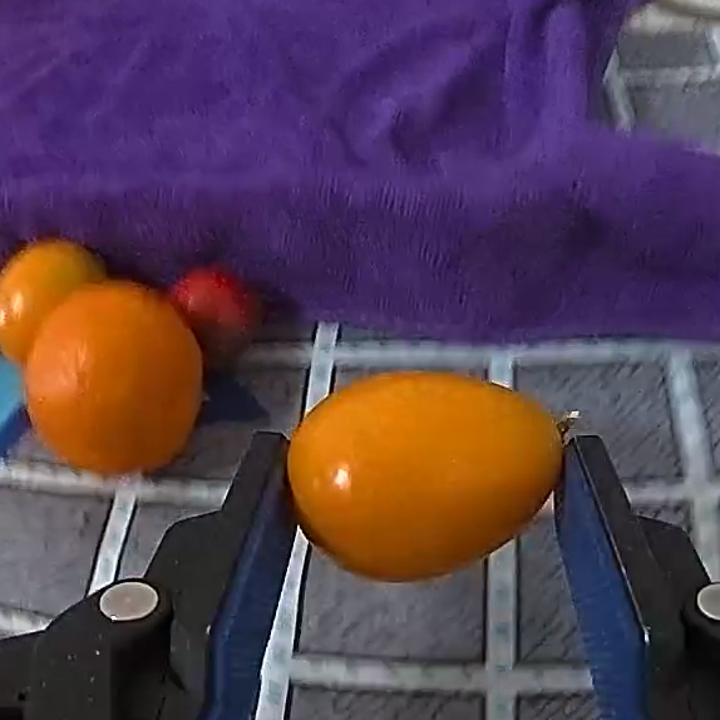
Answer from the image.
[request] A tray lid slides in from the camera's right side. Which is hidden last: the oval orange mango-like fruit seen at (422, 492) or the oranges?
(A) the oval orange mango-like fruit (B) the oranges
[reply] (B) the oranges
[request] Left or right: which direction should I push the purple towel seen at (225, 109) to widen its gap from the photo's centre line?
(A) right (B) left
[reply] (B) left
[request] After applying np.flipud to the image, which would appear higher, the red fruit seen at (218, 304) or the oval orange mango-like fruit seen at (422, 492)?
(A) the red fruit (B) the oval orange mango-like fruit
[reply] (B) the oval orange mango-like fruit
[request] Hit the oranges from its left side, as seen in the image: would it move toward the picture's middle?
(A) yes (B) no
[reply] (A) yes
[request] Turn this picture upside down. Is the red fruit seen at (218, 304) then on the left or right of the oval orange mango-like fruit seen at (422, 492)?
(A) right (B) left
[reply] (A) right
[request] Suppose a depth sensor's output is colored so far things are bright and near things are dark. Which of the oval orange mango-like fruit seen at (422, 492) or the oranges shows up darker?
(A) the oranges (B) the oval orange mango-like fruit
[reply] (B) the oval orange mango-like fruit
